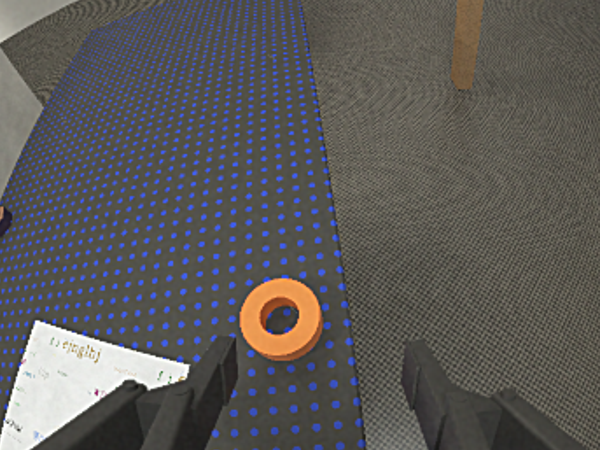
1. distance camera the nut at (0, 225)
approx. 44.3 centimeters
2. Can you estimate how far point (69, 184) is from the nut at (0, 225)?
approx. 12.2 centimeters
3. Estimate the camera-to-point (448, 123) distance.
approx. 142.9 centimeters
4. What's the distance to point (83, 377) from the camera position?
approx. 31.6 centimeters
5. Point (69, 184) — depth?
approx. 47.1 centimeters
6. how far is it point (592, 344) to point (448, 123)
approx. 95.8 centimeters
